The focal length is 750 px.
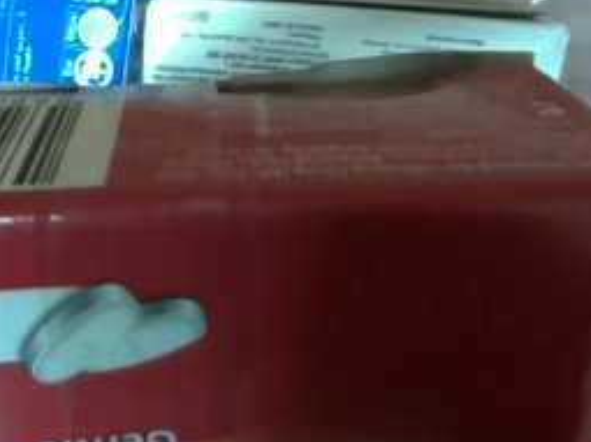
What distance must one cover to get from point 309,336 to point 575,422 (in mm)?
23

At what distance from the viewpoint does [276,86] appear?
0.228 ft

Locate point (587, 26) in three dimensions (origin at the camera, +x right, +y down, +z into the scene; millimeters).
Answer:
(67, -46, 190)

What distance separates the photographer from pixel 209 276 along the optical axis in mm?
52

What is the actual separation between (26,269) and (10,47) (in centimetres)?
13.2

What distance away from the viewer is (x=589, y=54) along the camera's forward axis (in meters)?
0.191

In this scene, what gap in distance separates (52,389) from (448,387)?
1.17 inches

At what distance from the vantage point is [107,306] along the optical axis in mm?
52

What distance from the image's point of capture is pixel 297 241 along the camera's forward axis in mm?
52

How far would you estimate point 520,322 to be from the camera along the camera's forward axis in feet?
0.190

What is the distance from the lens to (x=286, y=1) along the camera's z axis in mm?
148

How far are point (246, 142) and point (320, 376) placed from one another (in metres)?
0.018

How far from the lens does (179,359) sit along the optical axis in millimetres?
55

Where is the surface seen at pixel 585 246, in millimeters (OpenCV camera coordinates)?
(19, 2, 56)

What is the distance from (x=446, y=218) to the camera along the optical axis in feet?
0.174

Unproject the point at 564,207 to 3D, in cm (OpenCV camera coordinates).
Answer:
(1.7, -0.1, 5.4)

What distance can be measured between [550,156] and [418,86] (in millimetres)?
17
